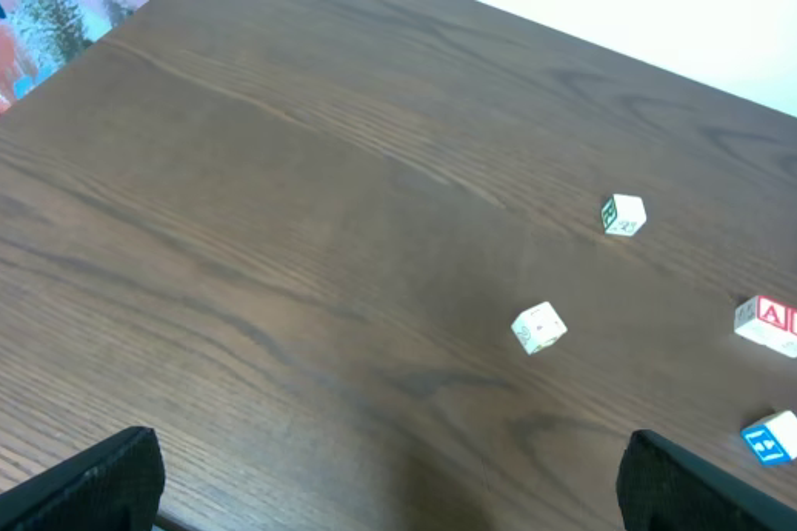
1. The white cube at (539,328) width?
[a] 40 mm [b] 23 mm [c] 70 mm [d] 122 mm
a
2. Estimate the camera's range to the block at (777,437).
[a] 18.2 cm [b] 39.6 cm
b
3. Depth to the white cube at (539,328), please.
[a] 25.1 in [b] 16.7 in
b
